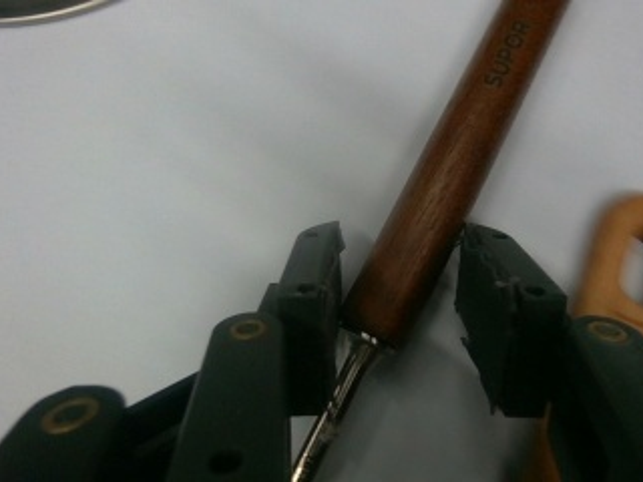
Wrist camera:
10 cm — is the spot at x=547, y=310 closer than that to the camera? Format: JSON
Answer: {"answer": true}
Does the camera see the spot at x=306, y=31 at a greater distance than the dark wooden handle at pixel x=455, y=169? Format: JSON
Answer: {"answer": true}
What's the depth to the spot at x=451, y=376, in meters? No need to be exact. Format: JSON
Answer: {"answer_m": 0.11}
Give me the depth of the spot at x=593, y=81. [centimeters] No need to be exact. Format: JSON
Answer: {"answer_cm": 12}
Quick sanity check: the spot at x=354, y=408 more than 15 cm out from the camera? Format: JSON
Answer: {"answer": false}
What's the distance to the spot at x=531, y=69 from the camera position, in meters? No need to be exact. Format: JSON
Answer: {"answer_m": 0.11}
